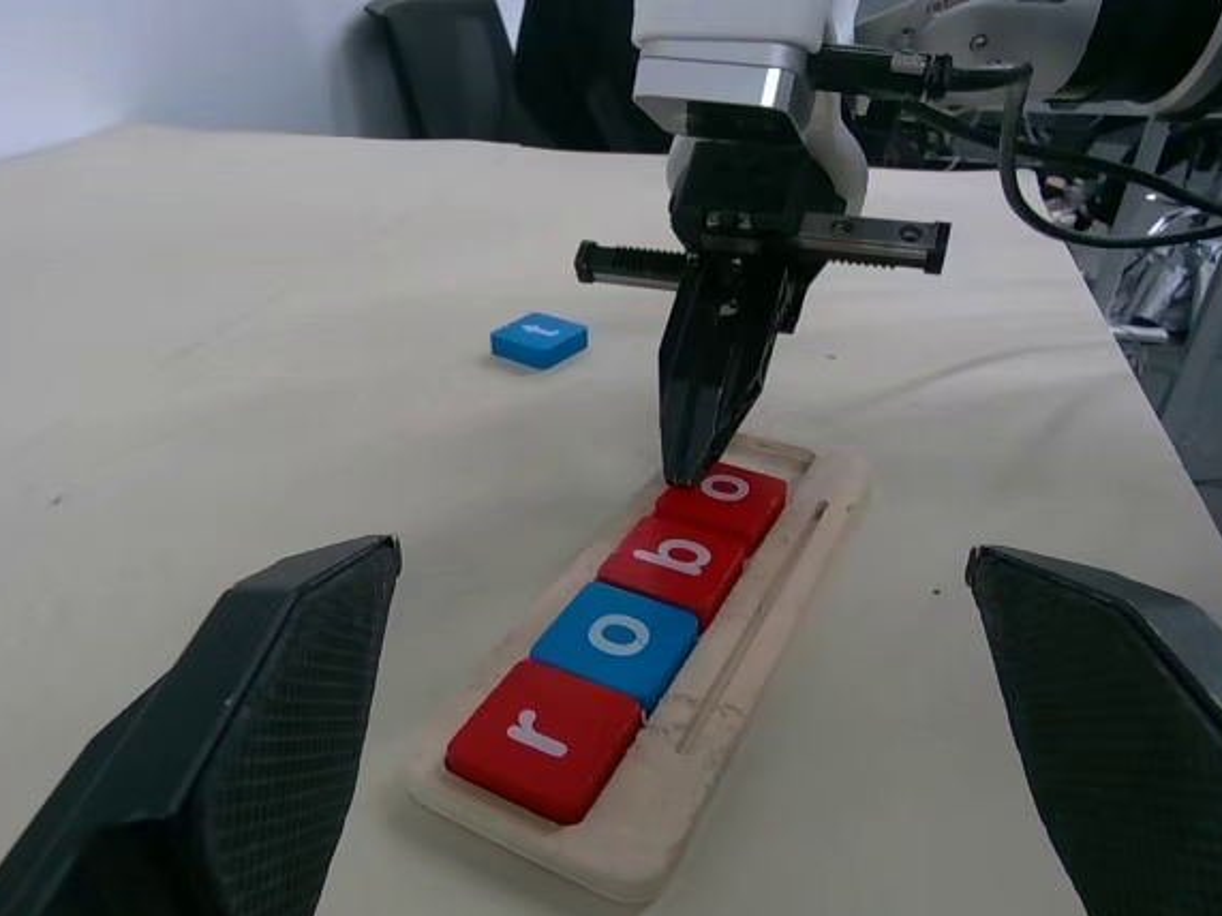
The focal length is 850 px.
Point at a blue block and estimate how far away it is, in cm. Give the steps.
Location: (619, 640)
Opposite edges: (563, 613), (680, 668)
Span in pixels = sqrt((680 - 563)^2 + (668 - 613)^2) = 129 px
Physical span: about 3.4 cm
Depth = focal length * physical span / span in pixels = 850 * 3.4 / 129 = 22.4 cm
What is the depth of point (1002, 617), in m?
0.096
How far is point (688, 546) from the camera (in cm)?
24.4
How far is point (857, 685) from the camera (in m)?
0.222
